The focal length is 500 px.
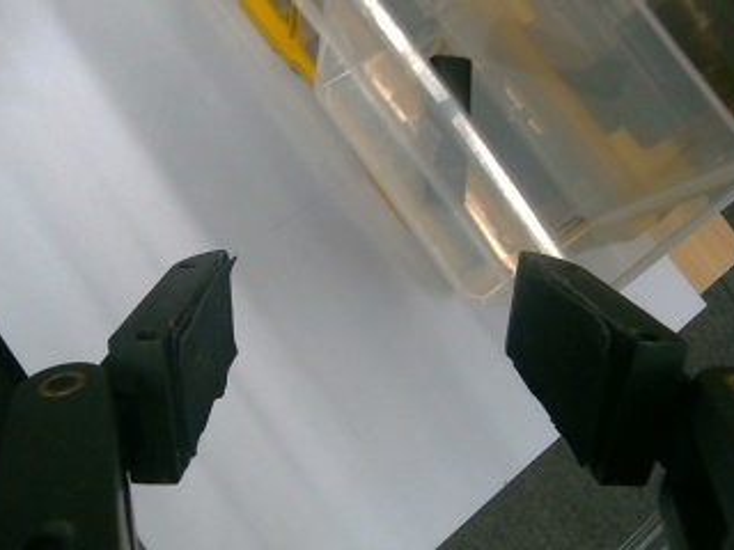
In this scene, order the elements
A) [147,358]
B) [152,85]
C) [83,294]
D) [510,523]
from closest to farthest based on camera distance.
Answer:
1. [147,358]
2. [83,294]
3. [152,85]
4. [510,523]

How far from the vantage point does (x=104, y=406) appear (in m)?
0.061

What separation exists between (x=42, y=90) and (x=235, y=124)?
0.157m

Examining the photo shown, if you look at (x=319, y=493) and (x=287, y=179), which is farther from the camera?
(x=287, y=179)

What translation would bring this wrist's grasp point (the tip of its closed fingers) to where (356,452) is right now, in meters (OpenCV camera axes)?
(-0.010, 0.133, 0.280)

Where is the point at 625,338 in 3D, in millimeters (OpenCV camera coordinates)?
(37, 9, 75)

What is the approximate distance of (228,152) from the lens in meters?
0.409

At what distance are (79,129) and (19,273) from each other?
12.4cm

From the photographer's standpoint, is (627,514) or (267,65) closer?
(267,65)

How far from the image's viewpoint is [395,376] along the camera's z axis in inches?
16.05

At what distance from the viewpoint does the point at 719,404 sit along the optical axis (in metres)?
0.067

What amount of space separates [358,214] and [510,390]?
0.639ft

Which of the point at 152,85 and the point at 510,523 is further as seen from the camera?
the point at 510,523

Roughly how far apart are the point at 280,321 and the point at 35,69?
288mm

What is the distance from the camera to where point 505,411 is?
0.422m

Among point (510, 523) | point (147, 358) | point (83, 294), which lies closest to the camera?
point (147, 358)

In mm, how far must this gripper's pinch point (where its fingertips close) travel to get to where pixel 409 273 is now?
313

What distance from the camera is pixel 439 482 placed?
1.318 ft

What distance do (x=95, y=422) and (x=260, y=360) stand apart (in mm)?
337

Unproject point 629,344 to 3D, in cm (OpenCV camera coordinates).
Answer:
(3.7, 1.0, 7.4)

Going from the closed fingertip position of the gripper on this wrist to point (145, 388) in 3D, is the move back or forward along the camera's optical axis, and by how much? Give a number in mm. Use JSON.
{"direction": "back", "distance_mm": 43}

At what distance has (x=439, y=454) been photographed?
0.405m

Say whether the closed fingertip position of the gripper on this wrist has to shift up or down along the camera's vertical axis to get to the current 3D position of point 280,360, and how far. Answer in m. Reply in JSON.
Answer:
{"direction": "down", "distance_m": 0.062}

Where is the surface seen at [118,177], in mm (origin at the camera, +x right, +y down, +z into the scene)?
(-201, -79, 387)

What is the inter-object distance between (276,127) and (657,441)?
0.394 metres

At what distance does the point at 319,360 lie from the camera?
398 millimetres

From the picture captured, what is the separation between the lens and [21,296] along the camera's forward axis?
359mm
